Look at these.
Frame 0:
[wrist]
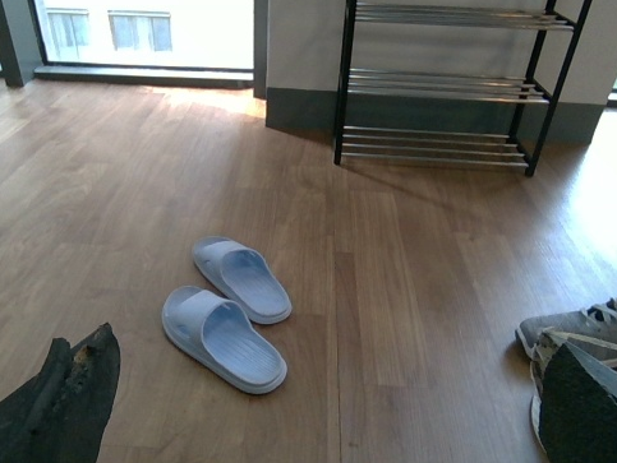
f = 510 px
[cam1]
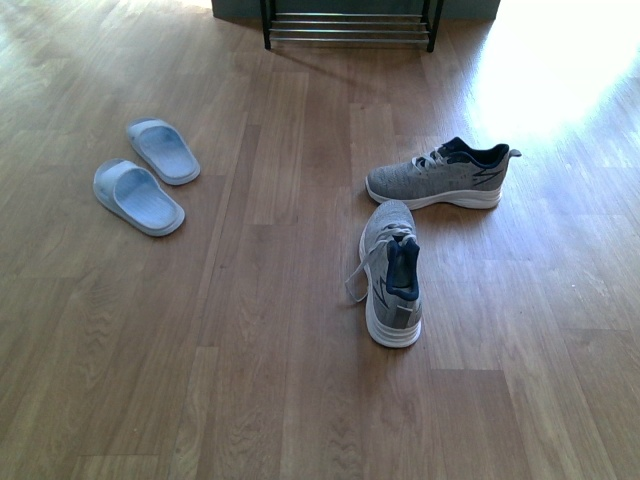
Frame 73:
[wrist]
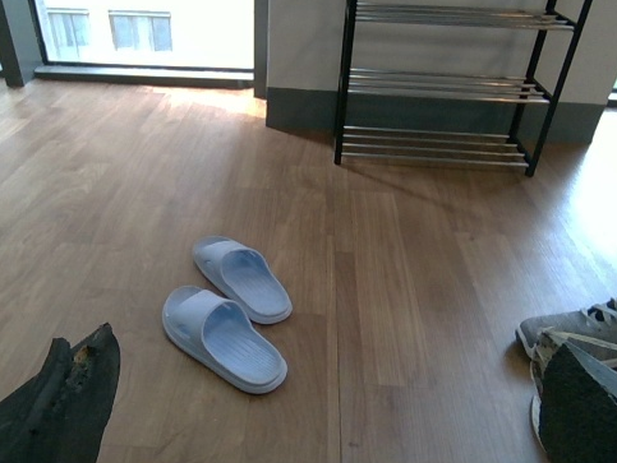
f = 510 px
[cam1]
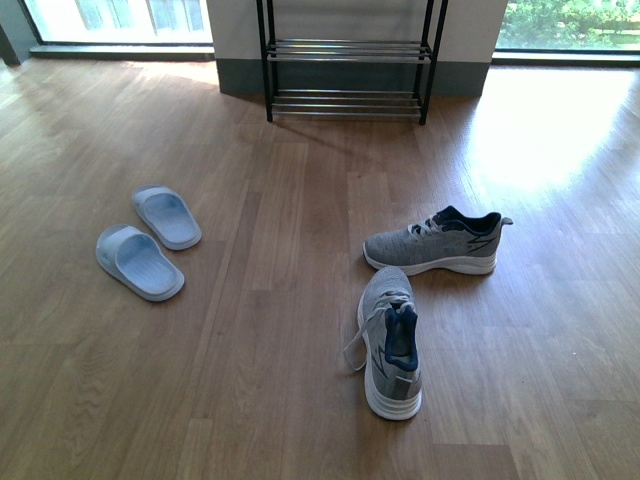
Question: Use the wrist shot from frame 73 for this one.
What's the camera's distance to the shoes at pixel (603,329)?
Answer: I'd say 2.6 ft.

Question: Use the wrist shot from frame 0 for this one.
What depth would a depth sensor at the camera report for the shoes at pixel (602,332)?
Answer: 2.6 ft.

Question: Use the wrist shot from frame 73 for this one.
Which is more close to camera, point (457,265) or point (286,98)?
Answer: Point (457,265), by the look of it.

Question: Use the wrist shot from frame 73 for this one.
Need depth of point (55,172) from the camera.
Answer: It's roughly 4.0 ft from the lens.

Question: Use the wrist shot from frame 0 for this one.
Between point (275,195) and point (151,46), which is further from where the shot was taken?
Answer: It's point (151,46).

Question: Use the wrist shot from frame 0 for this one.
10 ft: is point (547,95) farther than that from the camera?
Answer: No

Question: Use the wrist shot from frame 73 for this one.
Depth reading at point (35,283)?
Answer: It's roughly 2.8 ft from the lens.

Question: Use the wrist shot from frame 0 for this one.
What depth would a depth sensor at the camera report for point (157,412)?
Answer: 2.2 ft or so.

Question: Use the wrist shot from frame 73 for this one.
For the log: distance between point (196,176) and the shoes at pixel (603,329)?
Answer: Roughly 2.9 ft.

